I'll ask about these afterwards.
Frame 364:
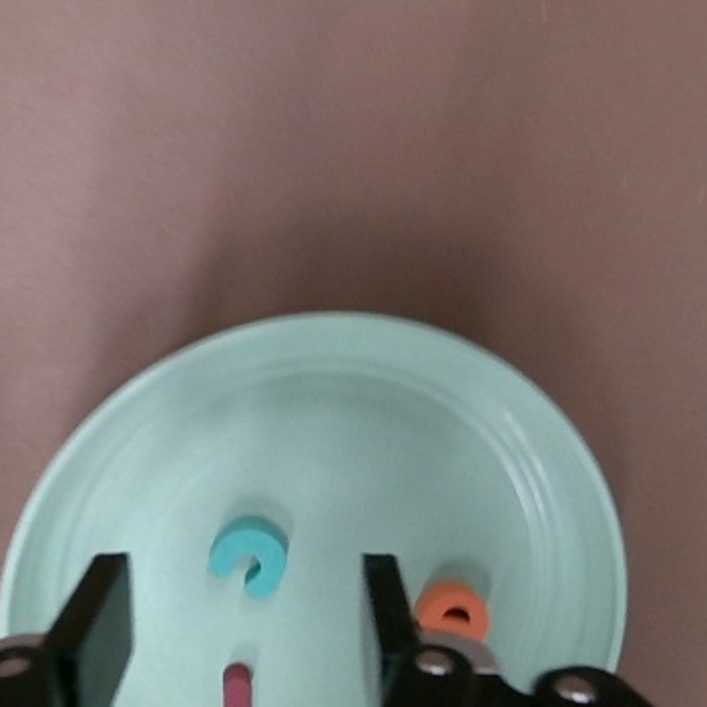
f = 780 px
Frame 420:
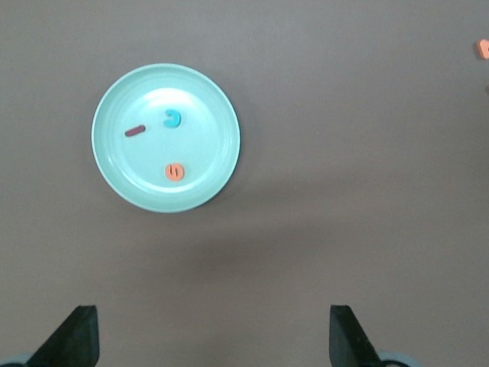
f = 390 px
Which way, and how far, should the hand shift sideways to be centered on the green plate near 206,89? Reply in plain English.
3.6 centimeters to the left to line up with the green plate near 206,89.
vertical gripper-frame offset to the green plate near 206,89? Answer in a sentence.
You need 13.1 centimeters up.
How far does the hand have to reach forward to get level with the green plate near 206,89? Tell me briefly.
Roughly 37.3 centimeters.
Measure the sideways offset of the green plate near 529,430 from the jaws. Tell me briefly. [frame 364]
About 8.5 centimeters to the right, I think.
